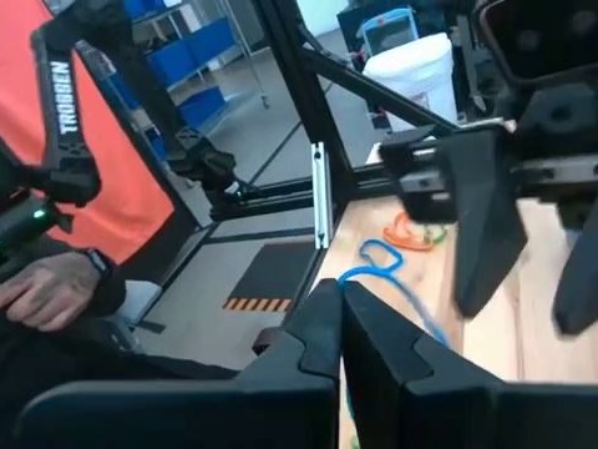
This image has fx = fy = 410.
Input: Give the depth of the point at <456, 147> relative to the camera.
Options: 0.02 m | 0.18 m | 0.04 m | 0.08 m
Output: 0.18 m
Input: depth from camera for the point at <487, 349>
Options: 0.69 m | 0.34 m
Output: 0.34 m
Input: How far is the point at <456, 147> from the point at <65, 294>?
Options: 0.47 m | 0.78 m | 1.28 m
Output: 0.47 m
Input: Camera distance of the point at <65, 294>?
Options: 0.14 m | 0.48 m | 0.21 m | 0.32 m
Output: 0.48 m
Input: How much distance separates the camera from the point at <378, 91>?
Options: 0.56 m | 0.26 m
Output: 0.56 m
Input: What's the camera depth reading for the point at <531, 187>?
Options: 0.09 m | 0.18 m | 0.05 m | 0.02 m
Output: 0.18 m
